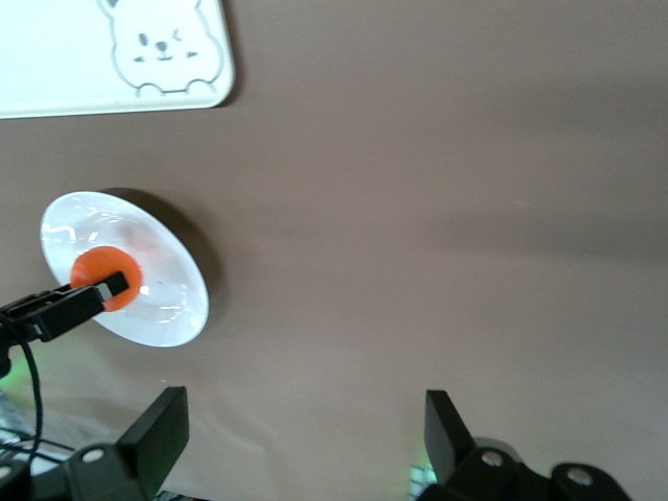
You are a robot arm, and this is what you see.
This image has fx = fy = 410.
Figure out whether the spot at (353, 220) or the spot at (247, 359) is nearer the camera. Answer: the spot at (353, 220)
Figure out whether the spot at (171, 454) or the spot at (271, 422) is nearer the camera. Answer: the spot at (171, 454)
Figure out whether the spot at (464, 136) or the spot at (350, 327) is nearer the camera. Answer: the spot at (464, 136)
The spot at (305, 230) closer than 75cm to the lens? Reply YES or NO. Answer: YES
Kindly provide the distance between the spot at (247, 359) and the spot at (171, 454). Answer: 42.6cm
